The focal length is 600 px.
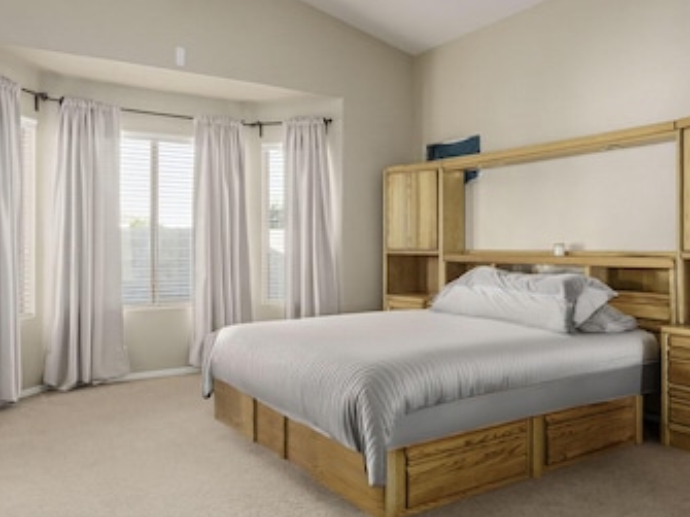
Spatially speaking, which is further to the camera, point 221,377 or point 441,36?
point 441,36

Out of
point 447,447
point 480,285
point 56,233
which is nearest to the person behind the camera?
point 447,447

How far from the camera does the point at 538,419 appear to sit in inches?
121

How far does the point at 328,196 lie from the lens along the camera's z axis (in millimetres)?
5821

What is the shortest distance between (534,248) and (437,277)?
963mm

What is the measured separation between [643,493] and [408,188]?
11.0 feet

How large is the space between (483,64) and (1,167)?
402 cm

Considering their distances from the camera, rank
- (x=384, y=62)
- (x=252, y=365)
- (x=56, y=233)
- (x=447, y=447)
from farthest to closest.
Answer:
(x=384, y=62) > (x=56, y=233) > (x=252, y=365) > (x=447, y=447)

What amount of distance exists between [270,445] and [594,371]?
72.7 inches

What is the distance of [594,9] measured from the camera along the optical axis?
435cm

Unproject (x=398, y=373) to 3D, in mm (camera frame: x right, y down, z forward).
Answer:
(231, 497, 2602)

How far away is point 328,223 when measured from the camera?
5809mm

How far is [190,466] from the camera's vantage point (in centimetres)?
326

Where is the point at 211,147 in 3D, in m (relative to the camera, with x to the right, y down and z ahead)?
(-1.27, -1.06, 5.65)

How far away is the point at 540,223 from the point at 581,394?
1.88 meters

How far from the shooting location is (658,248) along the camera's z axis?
402 cm

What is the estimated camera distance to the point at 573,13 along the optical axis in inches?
177

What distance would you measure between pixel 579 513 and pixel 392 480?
2.81ft

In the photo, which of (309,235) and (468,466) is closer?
(468,466)

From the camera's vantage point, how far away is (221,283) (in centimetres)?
565

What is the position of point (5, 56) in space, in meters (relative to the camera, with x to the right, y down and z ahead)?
(-2.58, -1.53, 4.48)

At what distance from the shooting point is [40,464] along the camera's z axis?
3.32m
